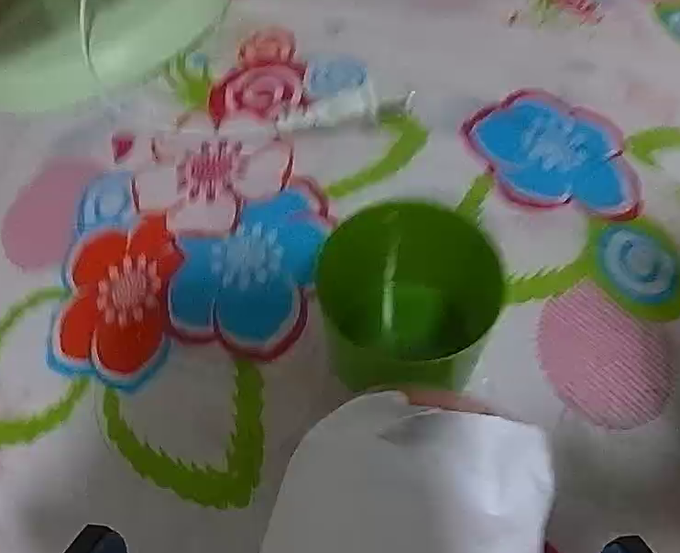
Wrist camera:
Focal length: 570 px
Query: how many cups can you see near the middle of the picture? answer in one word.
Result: one
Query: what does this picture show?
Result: a green cup on a tablecloth with a colorful flower print, with a white paper-like object in front of it, part of a pale green item in the top left corner, and dark gripper tips at the bottom edge.
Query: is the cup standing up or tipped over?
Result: the cup is standing upright.
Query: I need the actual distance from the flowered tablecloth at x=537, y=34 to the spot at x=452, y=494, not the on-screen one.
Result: It's about 269 millimeters.
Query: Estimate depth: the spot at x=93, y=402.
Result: 186 millimeters from the camera.
